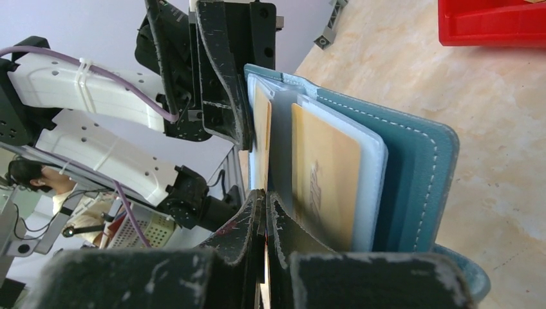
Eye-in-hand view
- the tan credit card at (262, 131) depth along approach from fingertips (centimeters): 3
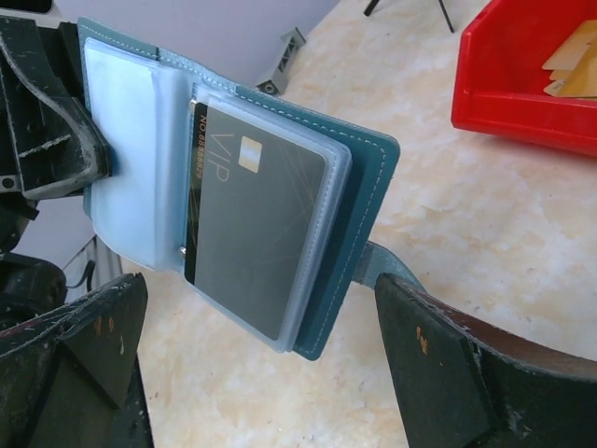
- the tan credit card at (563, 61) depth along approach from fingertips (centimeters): 21
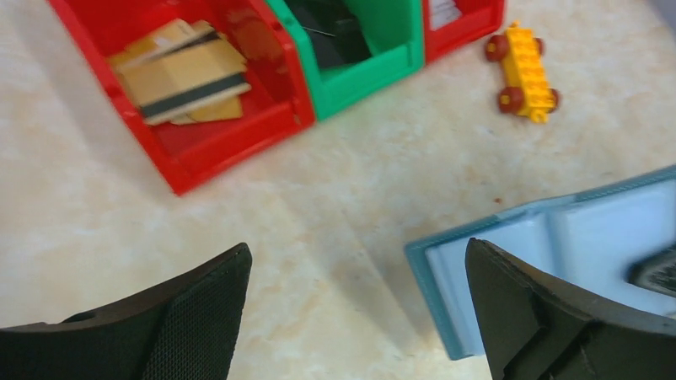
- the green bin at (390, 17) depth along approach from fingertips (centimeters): 26
